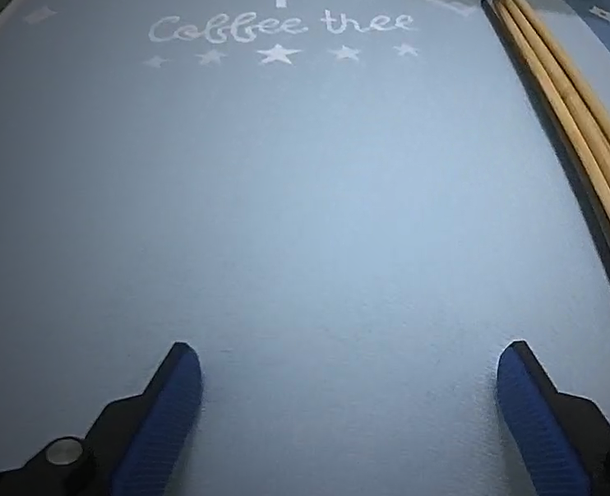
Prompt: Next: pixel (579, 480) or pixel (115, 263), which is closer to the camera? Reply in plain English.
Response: Pixel (579, 480), it seems.

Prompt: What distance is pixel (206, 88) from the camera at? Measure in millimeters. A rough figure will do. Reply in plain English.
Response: That's 194 mm.

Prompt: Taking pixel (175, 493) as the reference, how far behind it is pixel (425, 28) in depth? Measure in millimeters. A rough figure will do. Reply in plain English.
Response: By about 119 mm.

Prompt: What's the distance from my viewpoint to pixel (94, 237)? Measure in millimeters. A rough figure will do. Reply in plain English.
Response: It's about 150 mm away.

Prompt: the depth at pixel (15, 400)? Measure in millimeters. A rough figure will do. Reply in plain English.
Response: Estimated at 117 mm.

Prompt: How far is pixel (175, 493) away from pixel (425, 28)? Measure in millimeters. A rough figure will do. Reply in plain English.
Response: Roughly 222 mm.

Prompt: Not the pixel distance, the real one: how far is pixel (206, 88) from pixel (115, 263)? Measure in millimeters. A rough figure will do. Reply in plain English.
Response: I'd say 87 mm.

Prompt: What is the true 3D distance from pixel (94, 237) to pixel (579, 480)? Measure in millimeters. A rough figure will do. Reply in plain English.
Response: 144 mm

